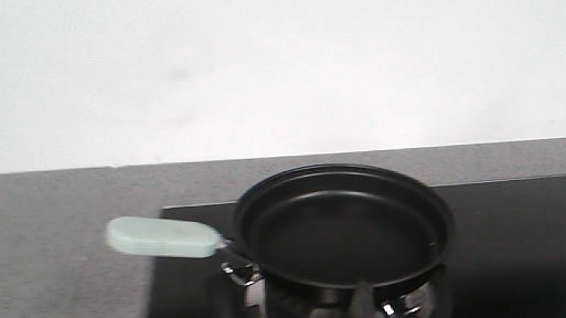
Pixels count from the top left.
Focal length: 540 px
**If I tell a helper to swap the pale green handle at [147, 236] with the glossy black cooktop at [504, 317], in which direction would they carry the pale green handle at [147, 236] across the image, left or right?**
right

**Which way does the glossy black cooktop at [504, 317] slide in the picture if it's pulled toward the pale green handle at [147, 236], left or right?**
left

